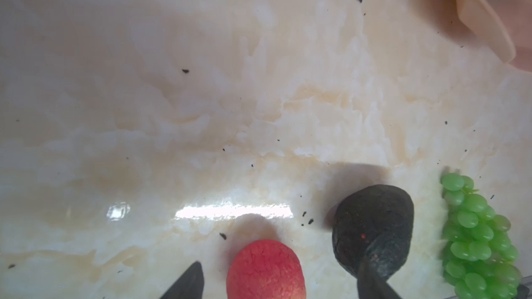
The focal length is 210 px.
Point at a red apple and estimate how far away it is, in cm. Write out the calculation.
Position in the image: (266, 282)
Opposite edges: (227, 293), (304, 282)
Size in pixels = sqrt((304 - 227)^2 + (293 - 282)^2) = 78 px
True size: about 5.0 cm
Distance = focal length * true size / size in pixels = 210 * 5.0 / 78 = 13.5 cm
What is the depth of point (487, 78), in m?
0.25
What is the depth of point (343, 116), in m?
0.18
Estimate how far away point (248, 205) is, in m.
0.16
